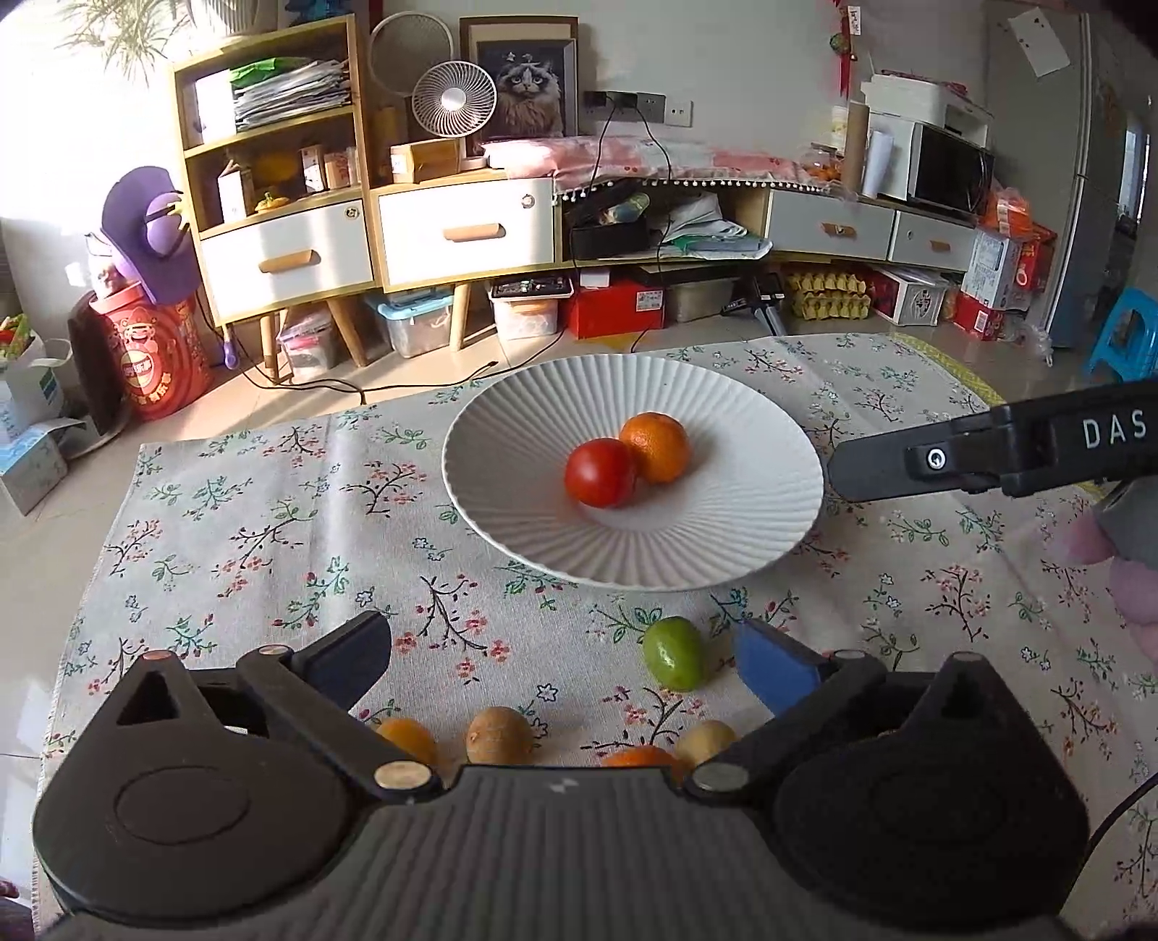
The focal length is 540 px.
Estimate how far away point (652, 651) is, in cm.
22.0
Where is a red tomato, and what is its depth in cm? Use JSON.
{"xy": [601, 468], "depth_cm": 28.1}
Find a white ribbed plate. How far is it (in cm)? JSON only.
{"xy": [745, 501], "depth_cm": 28.3}
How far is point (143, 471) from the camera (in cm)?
33.8
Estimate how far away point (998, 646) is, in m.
0.214
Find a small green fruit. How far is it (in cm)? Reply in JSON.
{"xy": [673, 648], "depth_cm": 21.5}
